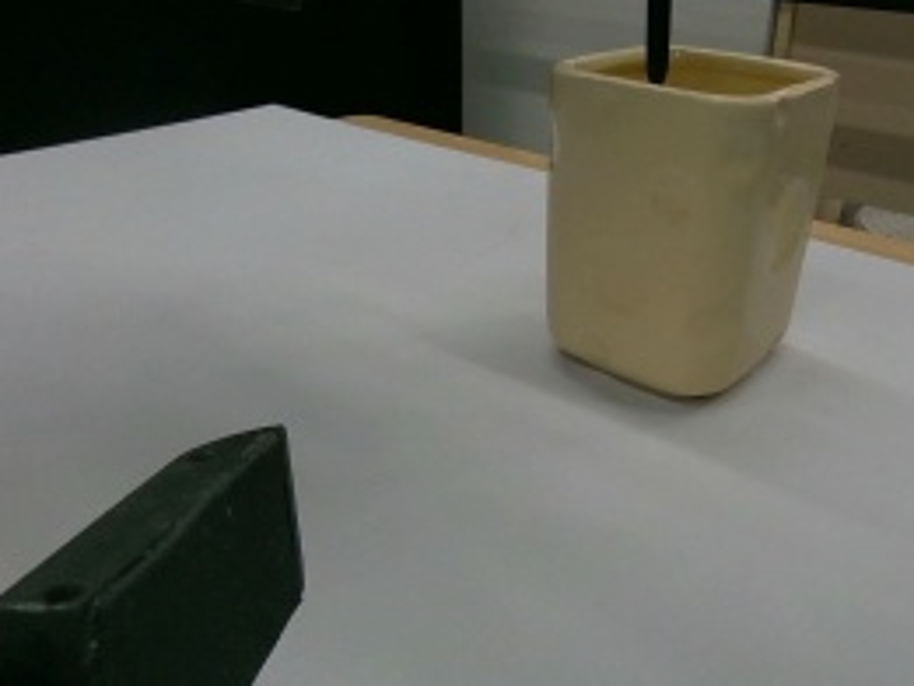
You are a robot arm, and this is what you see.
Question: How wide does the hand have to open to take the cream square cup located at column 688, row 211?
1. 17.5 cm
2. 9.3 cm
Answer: 2

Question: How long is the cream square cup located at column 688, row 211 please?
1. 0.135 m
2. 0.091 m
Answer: 1

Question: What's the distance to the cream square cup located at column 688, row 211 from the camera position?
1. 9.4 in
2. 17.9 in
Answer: 1

